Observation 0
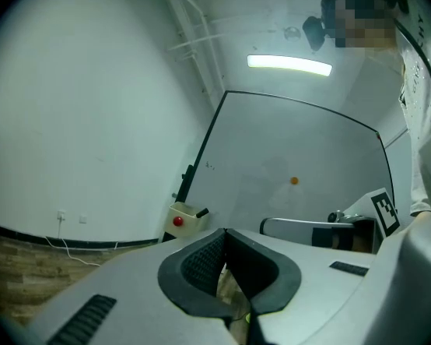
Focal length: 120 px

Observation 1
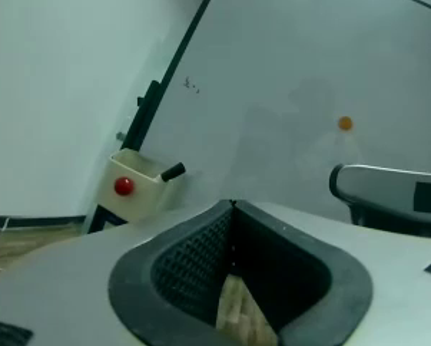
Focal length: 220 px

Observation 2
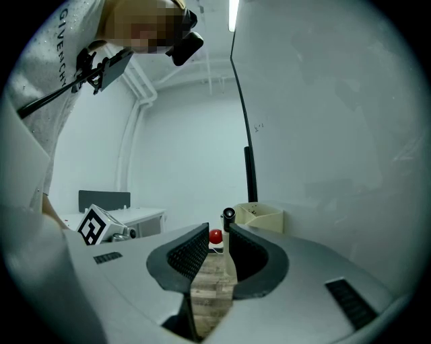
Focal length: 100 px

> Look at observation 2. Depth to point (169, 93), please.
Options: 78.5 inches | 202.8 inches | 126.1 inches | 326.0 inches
78.5 inches
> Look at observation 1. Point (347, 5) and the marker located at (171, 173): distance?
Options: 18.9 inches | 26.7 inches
26.7 inches
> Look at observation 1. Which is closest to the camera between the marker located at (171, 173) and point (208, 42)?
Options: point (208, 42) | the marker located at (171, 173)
the marker located at (171, 173)
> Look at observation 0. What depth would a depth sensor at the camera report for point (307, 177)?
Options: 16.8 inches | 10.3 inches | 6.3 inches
16.8 inches
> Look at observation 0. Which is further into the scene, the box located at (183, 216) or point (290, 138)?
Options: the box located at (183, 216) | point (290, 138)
point (290, 138)
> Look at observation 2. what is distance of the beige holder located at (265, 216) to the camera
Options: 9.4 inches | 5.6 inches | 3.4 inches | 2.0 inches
5.6 inches
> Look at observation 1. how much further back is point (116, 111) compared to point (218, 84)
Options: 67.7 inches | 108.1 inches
67.7 inches
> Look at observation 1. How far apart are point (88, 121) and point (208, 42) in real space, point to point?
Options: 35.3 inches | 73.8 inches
73.8 inches
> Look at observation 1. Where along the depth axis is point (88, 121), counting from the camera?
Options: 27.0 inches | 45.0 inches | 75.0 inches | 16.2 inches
75.0 inches
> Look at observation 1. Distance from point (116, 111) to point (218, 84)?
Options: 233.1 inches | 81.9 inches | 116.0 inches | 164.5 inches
81.9 inches
